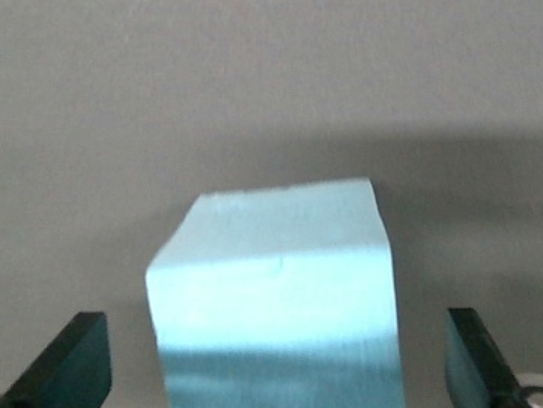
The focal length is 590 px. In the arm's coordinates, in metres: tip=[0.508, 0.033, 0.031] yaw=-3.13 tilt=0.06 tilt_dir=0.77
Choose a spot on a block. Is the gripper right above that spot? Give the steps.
Block: pixel (279, 347)
Spot straight below the gripper: (279, 349)
Gap right in the image ~ 0.003 m
Gap up in the image ~ 0.015 m
Image right, in the arm's axes = (cos(yaw), sin(yaw)) = (cos(-3.13), sin(-3.13)) = (-1.000, -0.012)
Image up, in the arm's axes = (-sin(yaw), cos(yaw)) = (0.012, -1.000)
Move = gap right * image right + gap up * image up = 0.003 * (-1.000, -0.012) + 0.015 * (0.012, -1.000) = (-0.003, -0.015) m
New position = tip + move = (0.508, 0.033) + (-0.003, -0.015) = (0.505, 0.018) m
Length of the move = sqrt((-0.003)**2 + (-0.015)**2) = 0.015 m
Lined up (within 0.02 m)? 0.015 < 0.02, so yes
